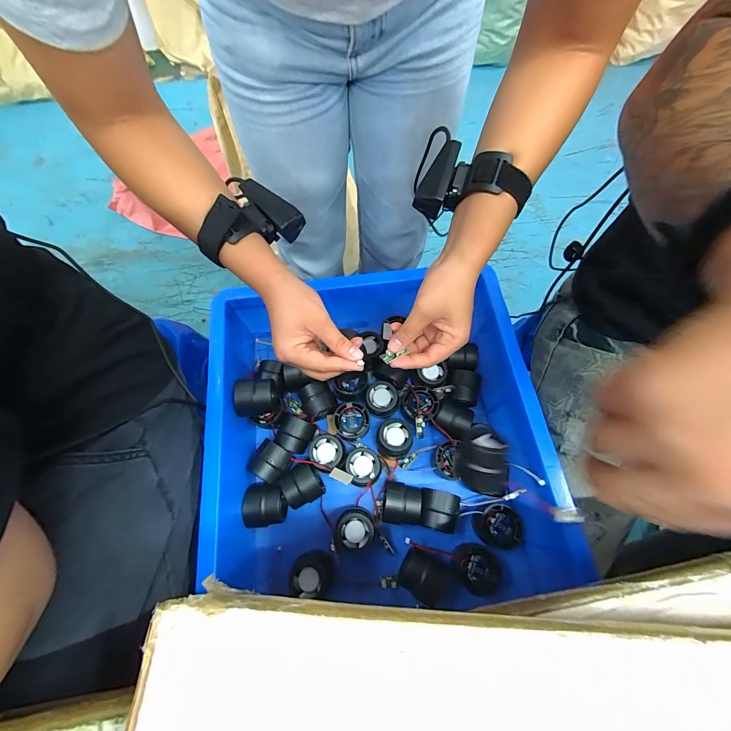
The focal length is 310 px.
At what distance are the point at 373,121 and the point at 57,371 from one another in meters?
0.493

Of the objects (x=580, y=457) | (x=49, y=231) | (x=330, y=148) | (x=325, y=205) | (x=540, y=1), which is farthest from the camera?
(x=49, y=231)

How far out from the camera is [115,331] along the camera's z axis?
15.23 inches

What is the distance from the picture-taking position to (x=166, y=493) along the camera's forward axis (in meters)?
0.344

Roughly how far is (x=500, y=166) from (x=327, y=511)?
0.453m

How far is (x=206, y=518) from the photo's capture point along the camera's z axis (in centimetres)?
34.6

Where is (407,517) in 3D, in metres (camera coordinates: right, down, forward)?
(0.055, 0.196, 0.404)

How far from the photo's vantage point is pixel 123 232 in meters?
1.271

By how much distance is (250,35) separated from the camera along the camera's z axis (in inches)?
13.87

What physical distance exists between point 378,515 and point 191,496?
0.246 m

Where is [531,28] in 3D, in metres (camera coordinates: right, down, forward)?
(0.135, -0.274, 0.255)

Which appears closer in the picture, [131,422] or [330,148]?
[131,422]

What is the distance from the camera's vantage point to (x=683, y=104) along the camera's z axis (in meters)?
0.191

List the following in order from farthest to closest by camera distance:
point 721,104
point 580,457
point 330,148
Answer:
point 330,148 → point 580,457 → point 721,104

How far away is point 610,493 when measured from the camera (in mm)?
173

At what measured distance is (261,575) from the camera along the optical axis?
0.426 m

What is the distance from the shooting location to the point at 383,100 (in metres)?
0.421

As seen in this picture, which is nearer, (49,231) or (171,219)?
(171,219)

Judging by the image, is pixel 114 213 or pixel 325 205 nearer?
pixel 325 205

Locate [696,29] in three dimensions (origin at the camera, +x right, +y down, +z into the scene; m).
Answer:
(0.218, -0.222, 0.207)

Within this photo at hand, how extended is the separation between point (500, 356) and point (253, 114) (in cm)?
46.4

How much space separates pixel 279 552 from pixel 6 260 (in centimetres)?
44.9

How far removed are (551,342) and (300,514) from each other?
0.446 metres
